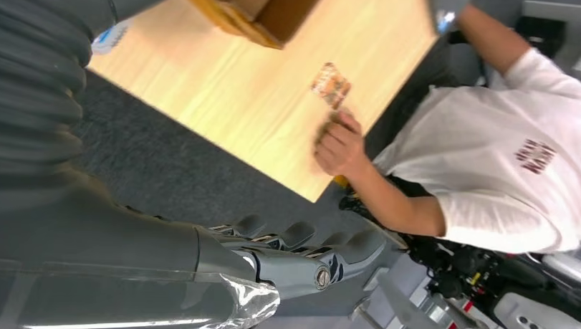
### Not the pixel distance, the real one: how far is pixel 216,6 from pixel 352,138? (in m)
0.305 metres

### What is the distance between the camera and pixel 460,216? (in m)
0.596 metres

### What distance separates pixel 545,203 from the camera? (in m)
0.599 metres

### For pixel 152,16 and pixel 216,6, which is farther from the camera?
pixel 152,16

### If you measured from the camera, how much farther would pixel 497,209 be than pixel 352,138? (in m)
0.101 metres

